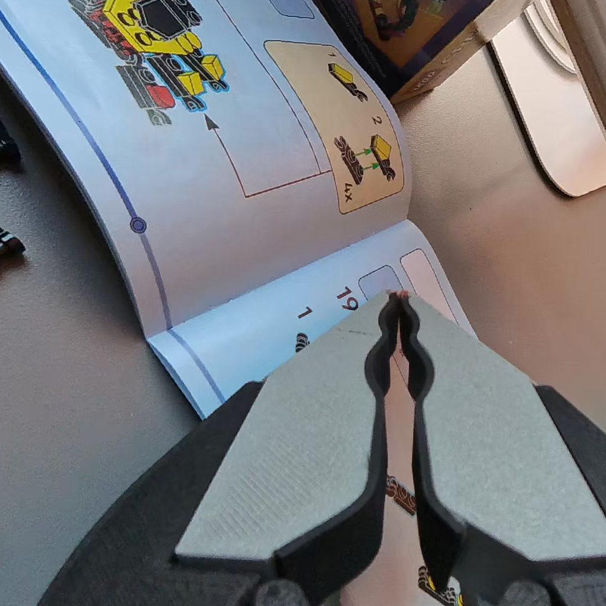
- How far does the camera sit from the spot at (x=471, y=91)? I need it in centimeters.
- I'd estimate 22.5cm.
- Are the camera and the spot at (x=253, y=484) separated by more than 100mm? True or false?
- False
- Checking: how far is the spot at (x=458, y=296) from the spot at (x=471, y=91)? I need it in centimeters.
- Estimated: 11.0cm.
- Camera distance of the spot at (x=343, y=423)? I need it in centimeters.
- The spot at (x=343, y=423) sits about 8.5cm away.
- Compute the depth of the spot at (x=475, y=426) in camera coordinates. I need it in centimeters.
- It's about 7.9cm away.
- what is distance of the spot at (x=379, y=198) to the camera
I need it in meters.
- Roughly 0.160m from the viewpoint.
